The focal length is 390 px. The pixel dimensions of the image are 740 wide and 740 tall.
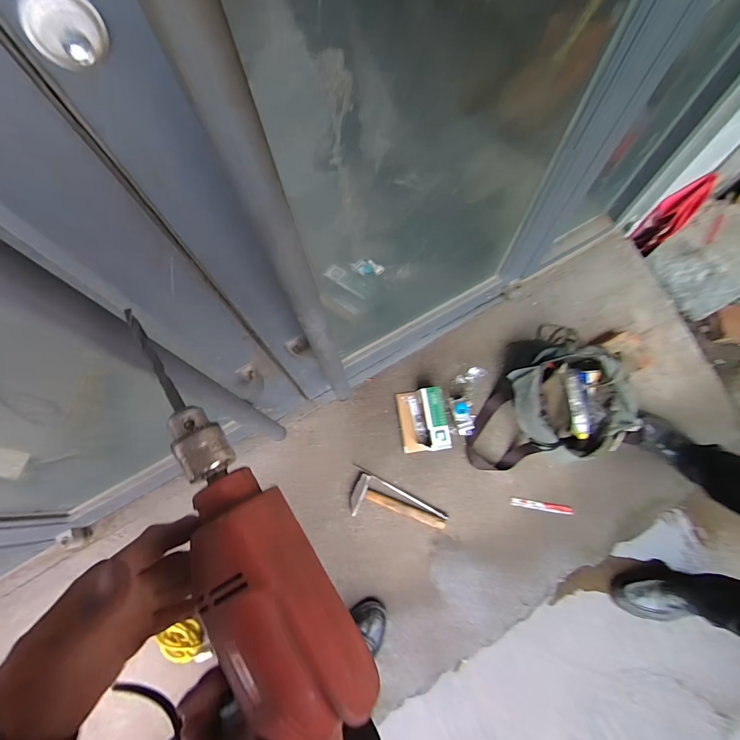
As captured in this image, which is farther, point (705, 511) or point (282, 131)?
point (282, 131)

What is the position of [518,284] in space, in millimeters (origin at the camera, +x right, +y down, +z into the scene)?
(367, -210, 972)

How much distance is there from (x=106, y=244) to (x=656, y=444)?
1020 mm

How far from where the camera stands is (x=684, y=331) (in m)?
0.812

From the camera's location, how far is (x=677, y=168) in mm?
760

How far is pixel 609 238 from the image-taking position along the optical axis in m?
0.934

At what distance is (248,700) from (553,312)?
1018 millimetres

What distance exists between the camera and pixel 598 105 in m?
0.534

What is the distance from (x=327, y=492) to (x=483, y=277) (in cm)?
64.3

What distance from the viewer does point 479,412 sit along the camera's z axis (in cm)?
100.8

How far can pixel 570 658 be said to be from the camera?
859 millimetres

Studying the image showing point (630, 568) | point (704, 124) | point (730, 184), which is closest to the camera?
point (704, 124)

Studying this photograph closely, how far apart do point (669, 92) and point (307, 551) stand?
0.941 m

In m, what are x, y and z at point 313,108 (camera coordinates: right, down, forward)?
(-0.176, -0.816, 1.233)

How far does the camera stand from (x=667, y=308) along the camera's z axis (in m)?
0.867

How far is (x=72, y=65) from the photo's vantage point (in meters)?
0.237

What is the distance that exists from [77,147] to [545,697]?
1193 mm

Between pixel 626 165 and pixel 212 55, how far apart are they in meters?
0.908

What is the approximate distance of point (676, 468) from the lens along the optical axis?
816 millimetres

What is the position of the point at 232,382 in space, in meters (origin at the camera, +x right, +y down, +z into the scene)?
(-0.248, 0.022, 0.709)

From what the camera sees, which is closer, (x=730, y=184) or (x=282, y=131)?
(x=730, y=184)

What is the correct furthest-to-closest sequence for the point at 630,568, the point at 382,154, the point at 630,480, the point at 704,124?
the point at 382,154 → the point at 630,480 → the point at 630,568 → the point at 704,124

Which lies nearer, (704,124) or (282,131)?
(704,124)
